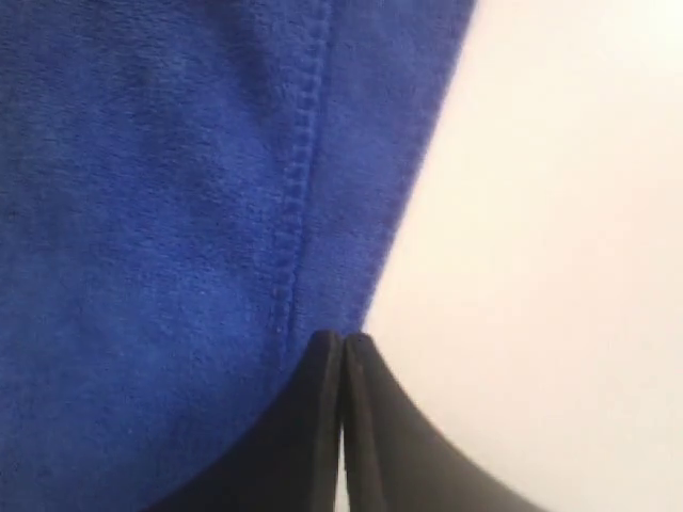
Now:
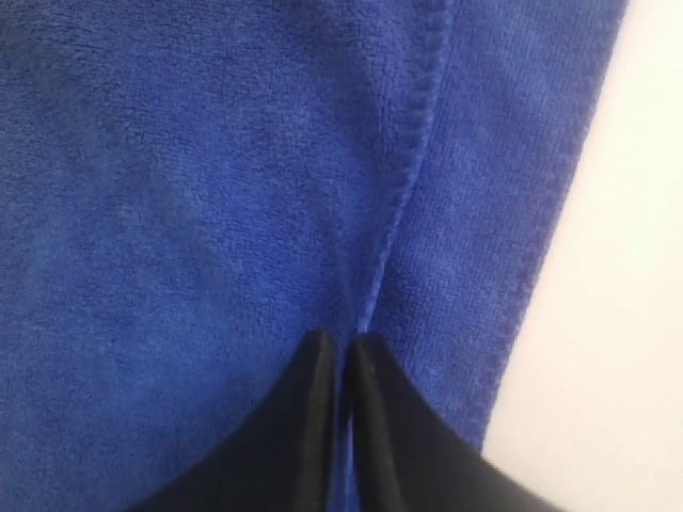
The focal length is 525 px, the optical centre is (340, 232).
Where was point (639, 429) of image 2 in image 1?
[478, 366]
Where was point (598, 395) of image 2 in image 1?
[444, 338]
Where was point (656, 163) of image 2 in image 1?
[498, 133]
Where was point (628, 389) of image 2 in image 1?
[469, 332]
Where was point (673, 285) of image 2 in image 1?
[509, 240]
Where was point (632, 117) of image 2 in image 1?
[479, 91]
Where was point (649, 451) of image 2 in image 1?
[486, 386]
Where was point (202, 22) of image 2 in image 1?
out of view
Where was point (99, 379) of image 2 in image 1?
out of view
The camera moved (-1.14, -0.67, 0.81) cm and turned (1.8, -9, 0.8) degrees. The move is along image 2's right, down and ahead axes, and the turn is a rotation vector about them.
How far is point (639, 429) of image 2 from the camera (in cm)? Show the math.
In image 1: (478, 366)
Lens distortion: small
Corrected for the turn = (478, 366) rotated by (-1.8, 9, -0.8) degrees = (575, 389)
Disparity in x = 575 - 639 = -64 px
Pixels from centre = 575 - 340 = 235 px
Depth = (focal length * move right - pixels from centre * move ahead) / disparity = (525 * (-1.14) - 235 * 0.81) / (-64) = (-598.5 - 190.35) / (-64) = -788.85 / (-64) = 12.3 cm
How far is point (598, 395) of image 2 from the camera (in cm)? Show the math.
In image 1: (444, 338)
Lens distortion: small
Corrected for the turn = (444, 338) rotated by (-1.8, 9, -0.8) degrees = (536, 358)
Disparity in x = 536 - 598 = -62 px
Pixels from centre = 536 - 340 = 196 px
Depth = (focal length * move right - pixels from centre * move ahead) / disparity = (525 * (-1.14) - 196 * 0.81) / (-62) = (-598.5 - 158.76) / (-62) = -757.26 / (-62) = 12.2 cm
